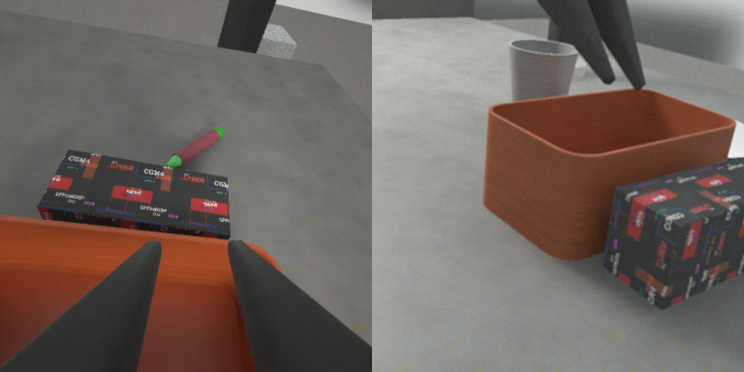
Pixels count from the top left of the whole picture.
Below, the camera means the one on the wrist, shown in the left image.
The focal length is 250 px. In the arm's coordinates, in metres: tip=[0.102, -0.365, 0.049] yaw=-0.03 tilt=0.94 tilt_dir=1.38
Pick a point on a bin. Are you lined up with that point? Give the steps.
Bin: pixel (59, 266)
Where the gripper would land, going straight down: (164, 311)
Offset right in the image ≈ -0.082 m
Offset up in the image ≈ 0.025 m
Image right, in the arm's axes = (cos(yaw), sin(yaw)) = (cos(-0.03), sin(-0.03)) = (1.000, -0.030)
Image up, in the arm's axes = (-sin(yaw), cos(yaw)) = (0.030, 1.000)
Move = offset right × image right + offset up × image up = -0.082 × (1.000, -0.030) + 0.025 × (0.030, 1.000) = (-0.081, 0.027) m
New position = tip + move = (0.102, -0.365) + (-0.081, 0.027) = (0.021, -0.338) m
Length of the move = √((-0.081)² + 0.027²) = 0.085 m
Lined up (within 0.02 m)? 0.085 ≥ 0.02, so no
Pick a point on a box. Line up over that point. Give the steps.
Box: pixel (137, 197)
Where the gripper would land, going straight down: (164, 311)
Offset right in the image ≈ -0.031 m
Offset up in the image ≈ 0.063 m
Image right, in the arm's axes = (cos(yaw), sin(yaw)) = (cos(-0.03), sin(-0.03)) = (1.000, -0.030)
Image up, in the arm's axes = (-sin(yaw), cos(yaw)) = (0.030, 1.000)
Move = offset right × image right + offset up × image up = -0.031 × (1.000, -0.030) + 0.063 × (0.030, 1.000) = (-0.029, 0.064) m
New position = tip + move = (0.102, -0.365) + (-0.029, 0.064) = (0.073, -0.301) m
Length of the move = √((-0.029)² + 0.064²) = 0.070 m
Lined up already (within 0.02 m)? 0.070 ≥ 0.02, so no
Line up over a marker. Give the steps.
Marker: pixel (195, 147)
Where the gripper would land, going straight down: (164, 311)
Offset right in the image ≈ 0.026 m
Offset up in the image ≈ 0.179 m
Image right, in the arm's axes = (cos(yaw), sin(yaw)) = (cos(-0.03), sin(-0.03)) = (1.000, -0.030)
Image up, in the arm's axes = (-sin(yaw), cos(yaw)) = (0.030, 1.000)
Move = offset right × image right + offset up × image up = 0.026 × (1.000, -0.030) + 0.179 × (0.030, 1.000) = (0.031, 0.178) m
New position = tip + move = (0.102, -0.365) + (0.031, 0.178) = (0.133, -0.187) m
Length of the move = √(0.031² + 0.178²) = 0.181 m
Lined up already (within 0.02 m)? 0.181 ≥ 0.02, so no
